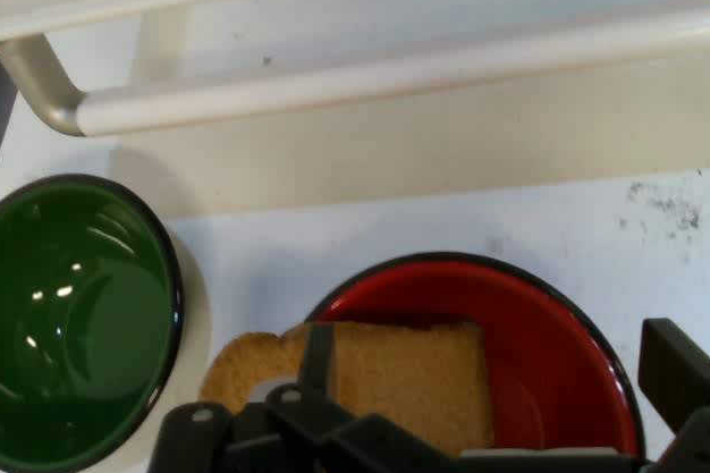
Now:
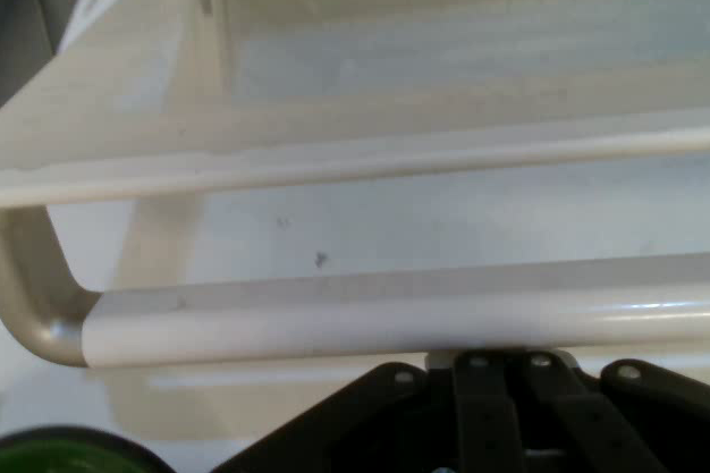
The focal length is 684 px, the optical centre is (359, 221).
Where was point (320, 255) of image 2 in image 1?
[266, 58]
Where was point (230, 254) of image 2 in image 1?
[201, 63]
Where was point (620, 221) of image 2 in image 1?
[497, 10]
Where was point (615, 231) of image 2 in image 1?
[491, 19]
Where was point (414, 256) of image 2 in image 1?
[336, 53]
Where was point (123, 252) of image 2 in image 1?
[124, 67]
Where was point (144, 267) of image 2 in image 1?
[140, 77]
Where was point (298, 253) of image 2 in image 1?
[251, 58]
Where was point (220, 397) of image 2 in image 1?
[194, 167]
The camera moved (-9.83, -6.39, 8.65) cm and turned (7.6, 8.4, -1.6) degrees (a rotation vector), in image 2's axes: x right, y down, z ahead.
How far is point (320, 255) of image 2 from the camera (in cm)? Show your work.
Same point in image 1: (266, 58)
Lens distortion: small
Corrected for the turn = (266, 58) rotated by (-7.6, -8.4, 1.6) degrees = (168, 144)
Shift in x = 168 - 320 = -152 px
Pixels from centre = 168 - 359 = -191 px
Depth = (focal length * move right - pixels from centre * move ahead) / shift = (684 * (-9.83) - (-191) * 8.65) / (-152) = (-6723.72 - (-1652.15)) / (-152) = -5071.57 / (-152) = 33.4 cm
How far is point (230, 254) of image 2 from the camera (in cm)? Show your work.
Same point in image 1: (201, 63)
Lens distortion: small
Corrected for the turn = (201, 63) rotated by (-7.6, -8.4, 1.6) degrees = (99, 146)
Shift in x = 99 - 230 = -131 px
Pixels from centre = 99 - 359 = -260 px
Depth = (focal length * move right - pixels from centre * move ahead) / shift = (684 * (-9.83) - (-260) * 8.65) / (-131) = (-6723.72 - (-2249)) / (-131) = -4474.72 / (-131) = 34.2 cm
